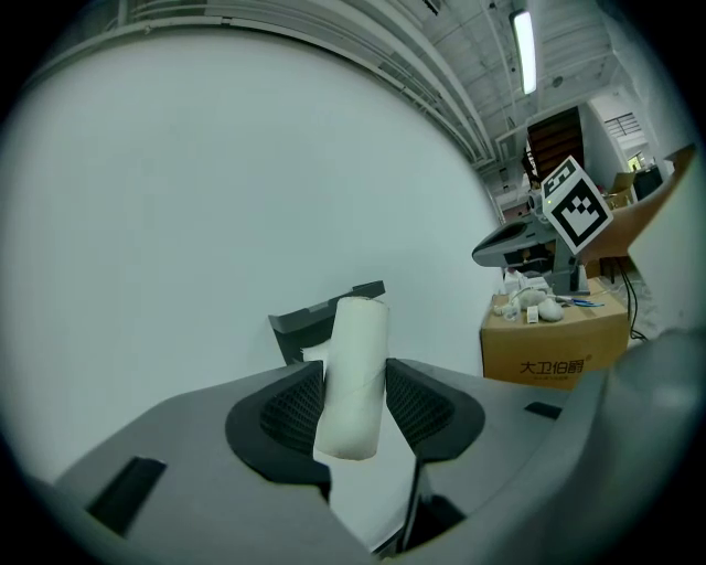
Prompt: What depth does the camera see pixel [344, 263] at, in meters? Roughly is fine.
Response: 0.34 meters

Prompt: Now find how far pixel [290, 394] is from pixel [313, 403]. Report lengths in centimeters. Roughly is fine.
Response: 3 centimeters

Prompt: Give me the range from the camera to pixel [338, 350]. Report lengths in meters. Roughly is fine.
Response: 0.10 meters

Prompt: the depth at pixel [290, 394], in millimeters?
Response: 62 millimeters

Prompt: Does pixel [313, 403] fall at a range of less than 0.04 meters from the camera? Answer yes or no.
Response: no

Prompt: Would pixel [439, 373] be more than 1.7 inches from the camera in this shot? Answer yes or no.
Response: yes

